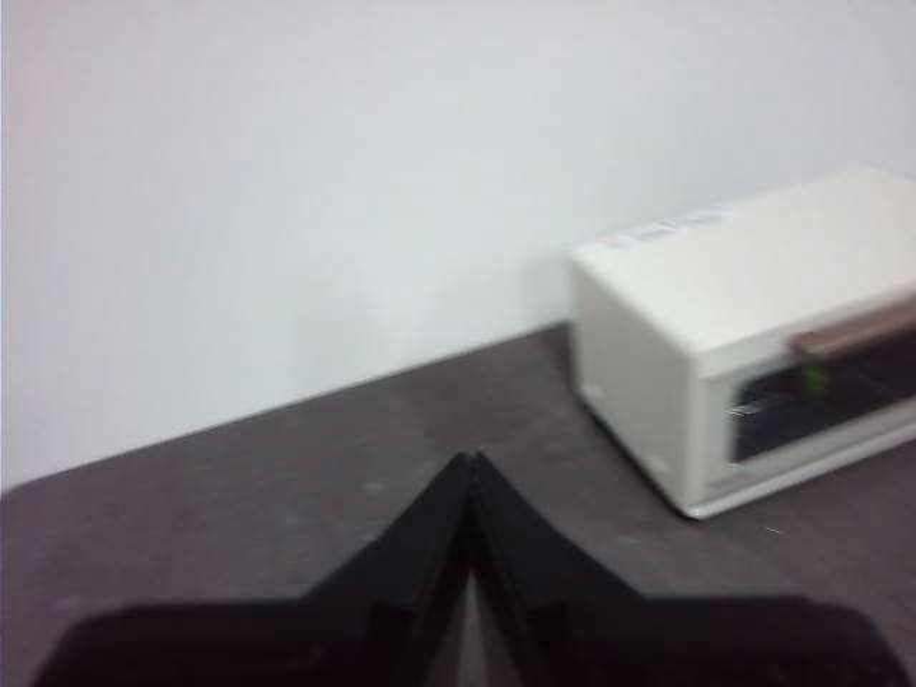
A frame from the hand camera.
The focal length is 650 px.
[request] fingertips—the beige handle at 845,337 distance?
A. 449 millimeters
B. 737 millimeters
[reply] A
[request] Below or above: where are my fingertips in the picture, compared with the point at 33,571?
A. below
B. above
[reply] B
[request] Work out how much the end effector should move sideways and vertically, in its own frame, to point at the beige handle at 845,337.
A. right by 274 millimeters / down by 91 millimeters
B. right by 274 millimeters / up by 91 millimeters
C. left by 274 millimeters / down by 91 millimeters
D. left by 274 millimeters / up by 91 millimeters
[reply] A
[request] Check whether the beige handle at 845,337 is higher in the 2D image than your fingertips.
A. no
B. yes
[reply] B
